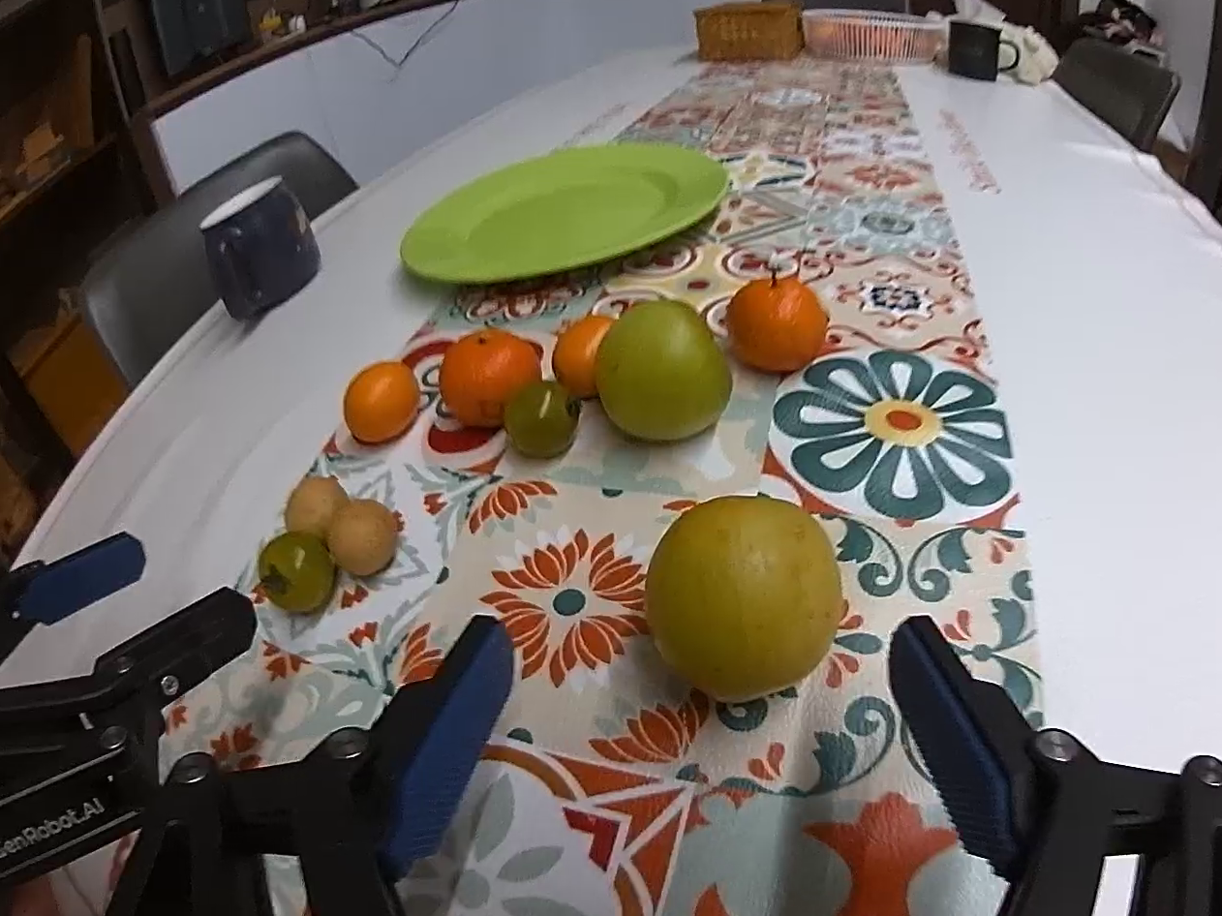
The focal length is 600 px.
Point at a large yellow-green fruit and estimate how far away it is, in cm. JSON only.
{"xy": [743, 588], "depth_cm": 12.5}
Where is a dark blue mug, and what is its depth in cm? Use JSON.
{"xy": [264, 256], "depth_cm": 32.9}
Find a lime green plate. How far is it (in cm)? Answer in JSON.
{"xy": [593, 203], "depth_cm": 37.8}
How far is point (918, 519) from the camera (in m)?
0.185
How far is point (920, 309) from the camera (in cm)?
26.8
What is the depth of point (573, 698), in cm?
15.3
